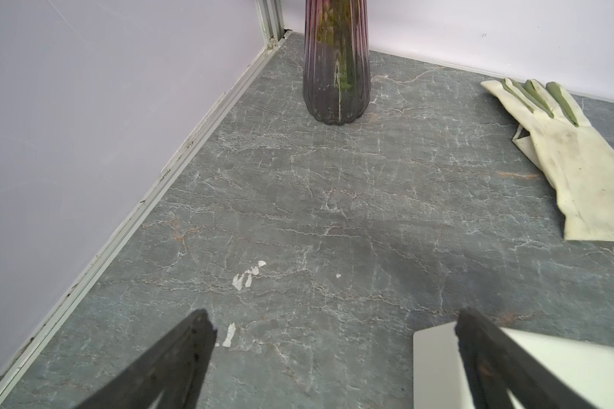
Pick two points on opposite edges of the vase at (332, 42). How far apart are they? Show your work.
Physical span ~ 7.8 cm
Edge pixels: (305, 42), (367, 42)
Span in pixels = 367 - 305 = 62 px
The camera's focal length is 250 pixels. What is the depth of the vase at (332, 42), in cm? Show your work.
Distance from the camera = focal length * physical span / span in pixels = 250 * 7.8 / 62 = 31.5 cm
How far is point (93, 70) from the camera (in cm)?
27.5
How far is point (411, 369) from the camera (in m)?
0.231
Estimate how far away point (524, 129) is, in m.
0.356
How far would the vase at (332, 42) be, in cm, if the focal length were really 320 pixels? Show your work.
Distance from the camera = focal length * physical span / span in pixels = 320 * 7.8 / 62 = 40.3 cm
